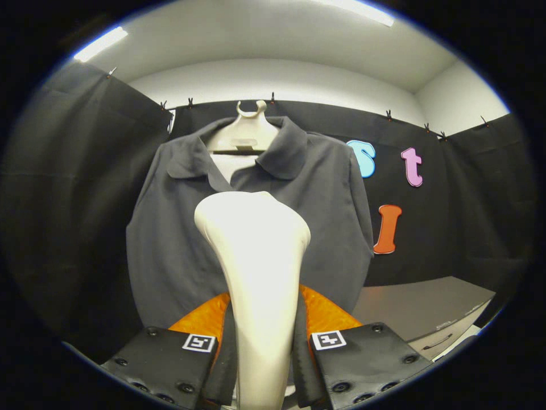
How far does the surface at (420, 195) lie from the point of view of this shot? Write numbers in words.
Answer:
Ninety-eight centimetres.
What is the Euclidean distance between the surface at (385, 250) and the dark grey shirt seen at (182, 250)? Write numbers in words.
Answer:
One hundred fifteen centimetres.
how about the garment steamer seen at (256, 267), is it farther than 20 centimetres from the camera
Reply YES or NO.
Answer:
NO.
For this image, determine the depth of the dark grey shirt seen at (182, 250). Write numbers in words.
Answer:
Twenty-six centimetres.
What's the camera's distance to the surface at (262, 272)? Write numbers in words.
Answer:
Eleven centimetres.
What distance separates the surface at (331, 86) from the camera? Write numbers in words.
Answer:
One hundred twenty-nine centimetres.
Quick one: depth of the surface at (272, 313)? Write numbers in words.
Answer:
Nine centimetres.
